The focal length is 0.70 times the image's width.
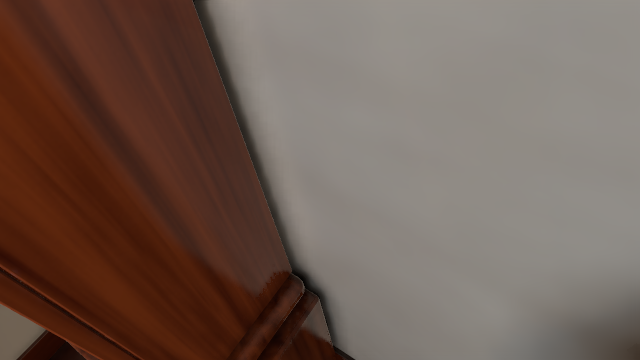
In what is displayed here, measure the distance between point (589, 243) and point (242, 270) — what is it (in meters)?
0.382

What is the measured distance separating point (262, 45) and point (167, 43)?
0.068 metres

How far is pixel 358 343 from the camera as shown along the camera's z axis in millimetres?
821

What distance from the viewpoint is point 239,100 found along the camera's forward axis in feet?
1.380

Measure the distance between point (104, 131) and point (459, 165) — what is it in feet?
0.799

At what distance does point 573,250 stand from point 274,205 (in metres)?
0.347

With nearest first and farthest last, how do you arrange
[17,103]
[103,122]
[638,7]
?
[638,7] < [17,103] < [103,122]

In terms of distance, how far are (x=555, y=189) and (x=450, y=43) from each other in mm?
111

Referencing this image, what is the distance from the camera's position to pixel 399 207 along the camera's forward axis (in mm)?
392

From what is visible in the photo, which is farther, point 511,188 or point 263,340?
point 263,340

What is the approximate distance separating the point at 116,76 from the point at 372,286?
39.3cm

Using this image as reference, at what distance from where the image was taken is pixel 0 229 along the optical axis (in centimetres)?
27.5

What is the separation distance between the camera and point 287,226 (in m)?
0.592

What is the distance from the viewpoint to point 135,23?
0.968ft

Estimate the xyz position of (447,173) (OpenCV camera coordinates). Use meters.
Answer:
(0.090, -0.005, 0.320)

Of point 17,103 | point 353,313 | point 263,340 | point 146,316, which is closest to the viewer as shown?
point 17,103

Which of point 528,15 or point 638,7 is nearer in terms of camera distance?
point 638,7

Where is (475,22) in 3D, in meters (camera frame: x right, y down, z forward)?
(0.077, -0.078, 0.223)

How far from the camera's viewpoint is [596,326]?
34.9 cm

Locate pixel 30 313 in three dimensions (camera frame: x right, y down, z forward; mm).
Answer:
(-205, 95, 320)

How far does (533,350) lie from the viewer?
439 millimetres

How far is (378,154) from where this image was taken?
353 mm

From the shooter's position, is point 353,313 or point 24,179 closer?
point 24,179
